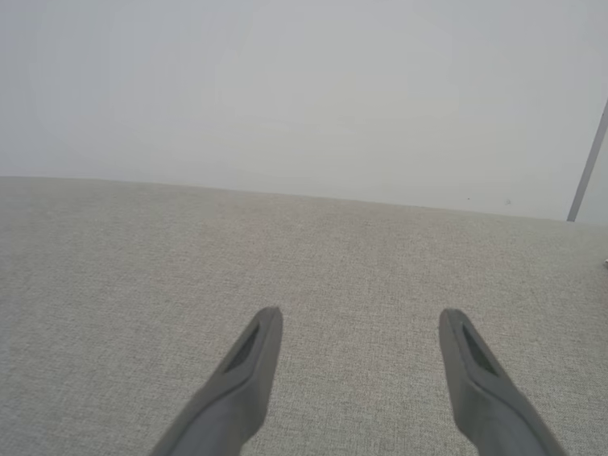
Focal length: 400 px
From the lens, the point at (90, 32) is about 0.68 meters away.
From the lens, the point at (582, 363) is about 0.23 meters away.
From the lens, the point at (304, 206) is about 0.45 meters away.
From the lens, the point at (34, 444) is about 0.21 meters away.
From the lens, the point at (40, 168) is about 0.80 meters away.
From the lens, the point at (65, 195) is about 0.50 meters away.
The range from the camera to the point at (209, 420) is 0.07 meters.
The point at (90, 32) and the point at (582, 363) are 0.78 meters apart.
